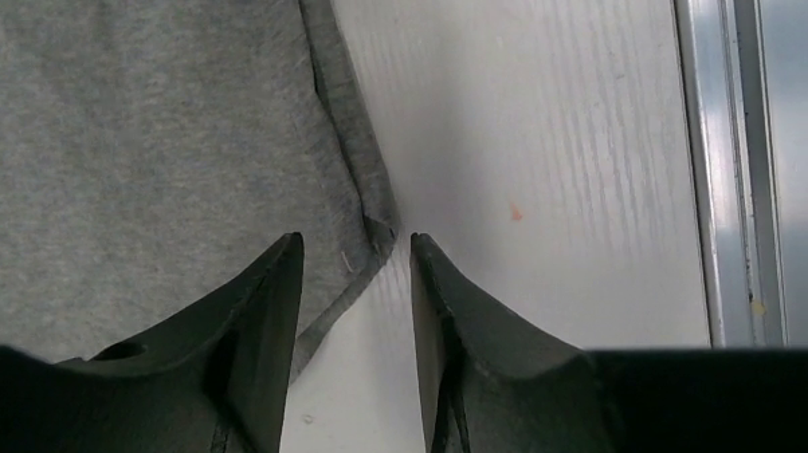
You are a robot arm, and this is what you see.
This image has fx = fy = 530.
<question>Point to the metal rail.</question>
<answer>[722, 97]</answer>
<question>What about the grey cloth at [124, 137], within 0.2 m of the jaw tips?</question>
<answer>yep</answer>
